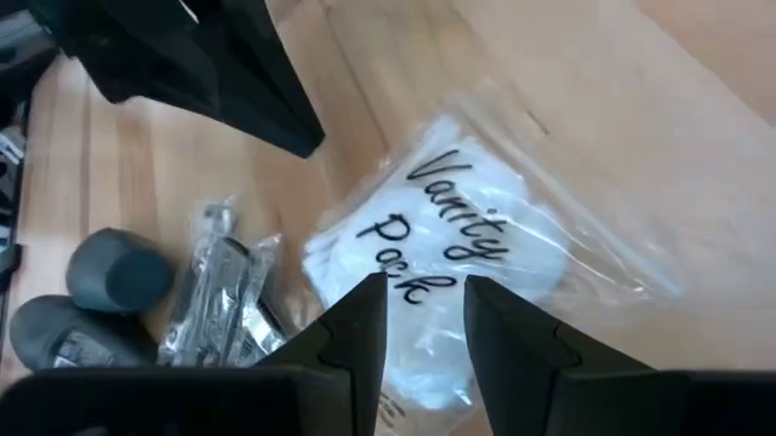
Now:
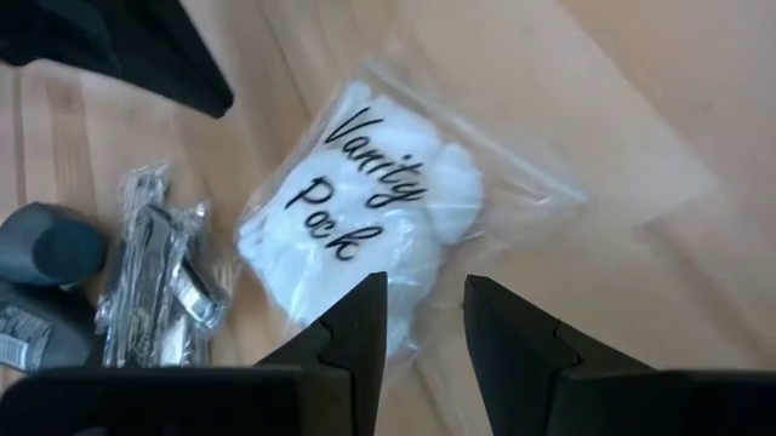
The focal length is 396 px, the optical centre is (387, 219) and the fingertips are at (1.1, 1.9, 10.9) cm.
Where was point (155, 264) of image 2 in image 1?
[229, 297]
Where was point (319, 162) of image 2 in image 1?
[398, 198]
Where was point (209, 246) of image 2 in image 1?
[281, 280]
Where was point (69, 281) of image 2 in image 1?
[133, 309]
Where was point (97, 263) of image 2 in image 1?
[161, 292]
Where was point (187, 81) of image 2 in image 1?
[284, 125]
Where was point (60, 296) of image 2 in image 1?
[122, 324]
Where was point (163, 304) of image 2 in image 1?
[234, 340]
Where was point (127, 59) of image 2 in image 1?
[228, 102]
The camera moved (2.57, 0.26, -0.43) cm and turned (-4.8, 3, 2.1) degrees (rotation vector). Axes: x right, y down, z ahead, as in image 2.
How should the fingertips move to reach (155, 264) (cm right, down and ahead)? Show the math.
In image 1: (229, 297)
Lens distortion: small
With the camera's turn undone = (229, 297) rotated by (4.8, -3, -2.1) degrees = (209, 271)
Parallax in x = 209 - 155 = 54 px
Pixels from centre = 209 - 387 = -178 px
Depth = (focal length * move right - pixels from centre * move ahead) / parallax = (396 * 2.57 - (-178) * (-0.43)) / 54 = (1017.72 - 76.54) / 54 = 941.18 / 54 = 17.4 cm
Right of the camera = (x - centre x) * depth / focal length = (155 - 387) * 17.4 / 396 = -10.2 cm
Down from the camera = (y - centre y) * depth / focal length = (264 - 219) * 17.4 / 396 = 2.0 cm
From the fingertips = (right, down, depth) - fingertips = (-10.2, 2.0, 17.4) - (1.1, 1.9, 10.9) = (-11.3, 0.1, 6.5) cm
Is that point where the fingertips would close? no
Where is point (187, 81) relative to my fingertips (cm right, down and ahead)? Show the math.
In image 1: (284, 125)
Lens distortion: small
With the camera's turn undone = (284, 125) rotated by (4.8, -3, -2.1) degrees = (255, 92)
Parallax in x = 255 - 187 = 68 px
Pixels from centre = 255 - 387 = -132 px
Depth = (focal length * move right - pixels from centre * move ahead) / parallax = (396 * 2.57 - (-132) * (-0.43)) / 68 = (1017.72 - 56.76) / 68 = 960.96 / 68 = 14.1 cm
Right of the camera = (x - centre x) * depth / focal length = (187 - 387) * 14.1 / 396 = -7.1 cm
Down from the camera = (y - centre y) * depth / focal length = (81 - 219) * 14.1 / 396 = -4.9 cm
From the fingertips = (right, down, depth) - fingertips = (-7.1, -4.9, 14.1) - (1.1, 1.9, 10.9) = (-8.2, -6.8, 3.2) cm
Is that point where the fingertips would close? no
